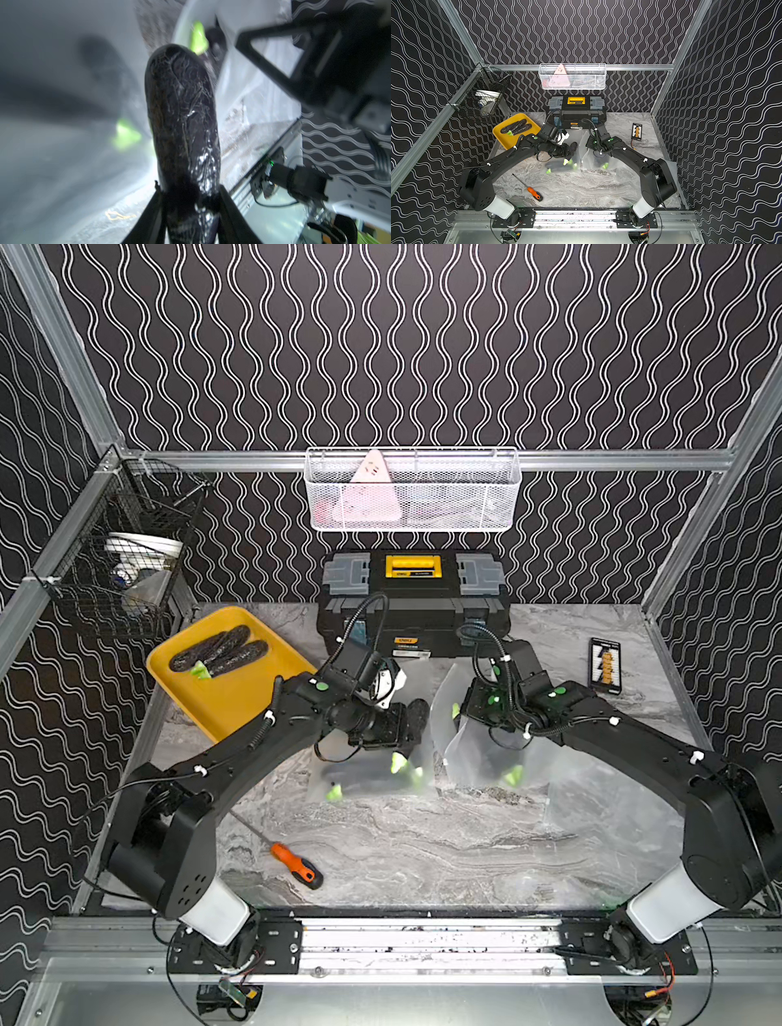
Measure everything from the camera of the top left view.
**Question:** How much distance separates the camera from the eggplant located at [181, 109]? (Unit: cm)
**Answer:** Close to 7.7 cm.

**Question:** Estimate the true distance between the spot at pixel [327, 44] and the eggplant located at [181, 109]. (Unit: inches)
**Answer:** About 5.0 in.

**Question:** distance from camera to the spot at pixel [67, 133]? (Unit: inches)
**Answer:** Roughly 6.3 in.

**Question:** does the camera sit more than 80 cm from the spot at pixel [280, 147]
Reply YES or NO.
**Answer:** NO

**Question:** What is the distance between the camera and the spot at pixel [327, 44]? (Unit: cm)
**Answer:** That's 10.7 cm.

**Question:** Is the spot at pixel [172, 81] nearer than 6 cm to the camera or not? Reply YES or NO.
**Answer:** NO

